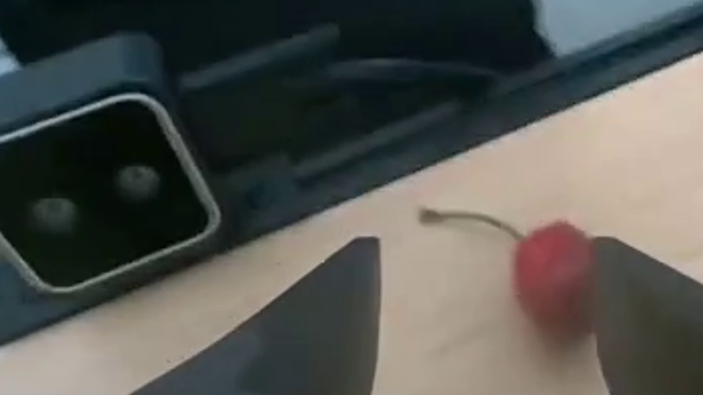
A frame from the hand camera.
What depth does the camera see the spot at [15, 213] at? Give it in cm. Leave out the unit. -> 14.6
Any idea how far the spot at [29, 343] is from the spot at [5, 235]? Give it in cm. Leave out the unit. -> 3.6
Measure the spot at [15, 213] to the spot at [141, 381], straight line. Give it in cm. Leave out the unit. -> 4.6
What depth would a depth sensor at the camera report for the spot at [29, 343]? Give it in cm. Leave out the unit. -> 17.1
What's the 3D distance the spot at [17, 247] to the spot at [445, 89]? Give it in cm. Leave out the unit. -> 11.5
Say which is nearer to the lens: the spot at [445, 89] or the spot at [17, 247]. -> spot at [17, 247]
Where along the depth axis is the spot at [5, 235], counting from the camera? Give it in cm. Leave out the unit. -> 14.8
